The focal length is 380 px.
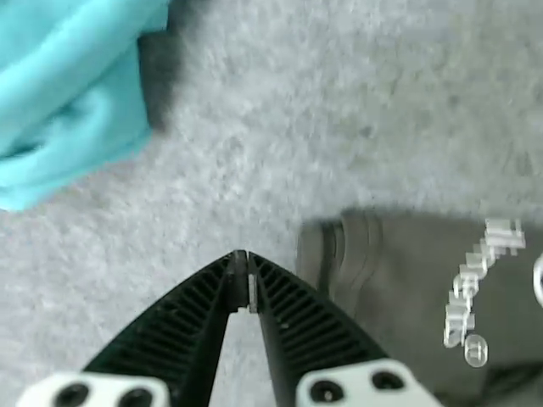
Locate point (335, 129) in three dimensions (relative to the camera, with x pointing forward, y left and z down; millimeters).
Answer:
(167, -32, -30)

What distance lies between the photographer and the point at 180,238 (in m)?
0.193

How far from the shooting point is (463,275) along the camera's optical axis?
0.200 m

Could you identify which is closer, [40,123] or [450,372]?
[40,123]

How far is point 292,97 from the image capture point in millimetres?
160

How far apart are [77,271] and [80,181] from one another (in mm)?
54

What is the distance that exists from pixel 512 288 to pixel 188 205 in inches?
6.81

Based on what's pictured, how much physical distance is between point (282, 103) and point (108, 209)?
3.80 inches

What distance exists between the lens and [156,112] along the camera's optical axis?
0.162 meters

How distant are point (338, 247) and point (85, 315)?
5.70 inches

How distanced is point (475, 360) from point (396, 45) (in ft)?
0.602

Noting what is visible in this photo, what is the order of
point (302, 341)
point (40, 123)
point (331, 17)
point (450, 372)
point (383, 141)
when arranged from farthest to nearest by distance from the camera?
point (450, 372), point (383, 141), point (331, 17), point (40, 123), point (302, 341)

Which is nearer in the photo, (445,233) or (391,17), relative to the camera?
(391,17)

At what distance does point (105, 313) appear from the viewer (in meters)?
0.216

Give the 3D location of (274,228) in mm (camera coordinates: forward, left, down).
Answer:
(190, -6, 15)

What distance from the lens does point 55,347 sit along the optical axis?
22.9 centimetres

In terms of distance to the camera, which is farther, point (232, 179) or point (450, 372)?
point (450, 372)

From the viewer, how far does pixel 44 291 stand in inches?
8.22

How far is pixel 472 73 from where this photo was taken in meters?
0.157

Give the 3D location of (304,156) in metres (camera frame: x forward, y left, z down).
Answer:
(0.172, -0.019, -0.019)

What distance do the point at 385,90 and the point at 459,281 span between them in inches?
4.32

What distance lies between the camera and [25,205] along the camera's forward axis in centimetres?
13.7

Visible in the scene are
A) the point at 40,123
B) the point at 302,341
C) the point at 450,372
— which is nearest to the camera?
the point at 302,341
